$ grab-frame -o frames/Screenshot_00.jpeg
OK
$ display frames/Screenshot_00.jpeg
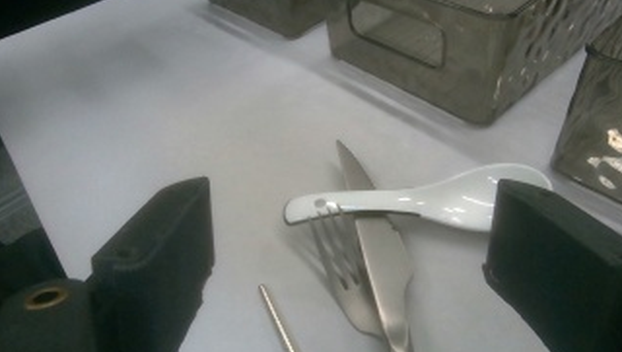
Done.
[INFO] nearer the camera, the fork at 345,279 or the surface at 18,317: surface at 18,317
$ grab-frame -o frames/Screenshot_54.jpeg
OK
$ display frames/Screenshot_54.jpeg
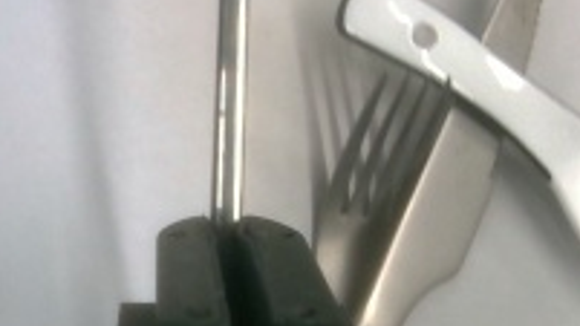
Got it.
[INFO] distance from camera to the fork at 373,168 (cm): 17
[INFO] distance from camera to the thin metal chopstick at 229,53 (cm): 10
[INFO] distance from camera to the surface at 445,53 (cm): 16
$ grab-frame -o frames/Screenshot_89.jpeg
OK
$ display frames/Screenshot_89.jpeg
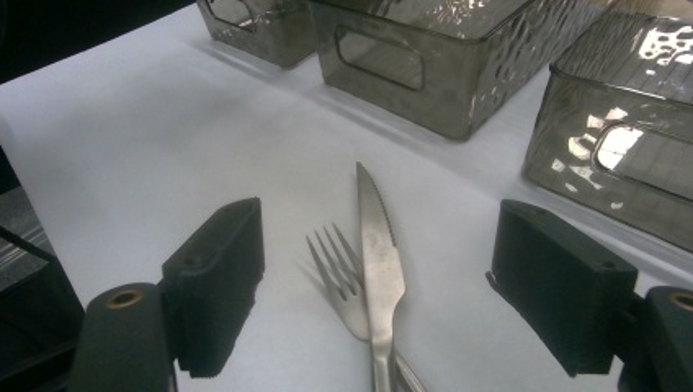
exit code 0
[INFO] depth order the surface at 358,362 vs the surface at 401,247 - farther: surface at 401,247
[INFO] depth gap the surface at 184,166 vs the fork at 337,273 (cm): 8
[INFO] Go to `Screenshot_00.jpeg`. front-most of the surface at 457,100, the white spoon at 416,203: white spoon at 416,203
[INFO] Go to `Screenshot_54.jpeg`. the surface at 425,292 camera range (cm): 17
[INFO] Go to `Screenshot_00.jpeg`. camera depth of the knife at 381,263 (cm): 20
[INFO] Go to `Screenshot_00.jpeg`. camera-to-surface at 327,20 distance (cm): 33
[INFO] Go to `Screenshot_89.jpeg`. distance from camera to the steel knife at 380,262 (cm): 19
